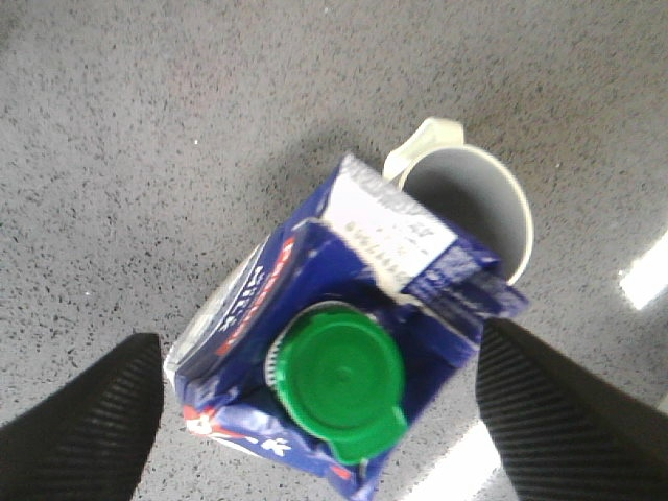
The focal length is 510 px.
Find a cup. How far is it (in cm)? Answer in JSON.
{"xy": [449, 174], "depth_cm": 29.3}
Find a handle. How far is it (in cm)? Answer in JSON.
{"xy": [436, 133], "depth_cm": 28.0}
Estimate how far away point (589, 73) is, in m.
0.448
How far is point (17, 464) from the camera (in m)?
0.065
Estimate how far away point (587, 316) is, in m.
0.387
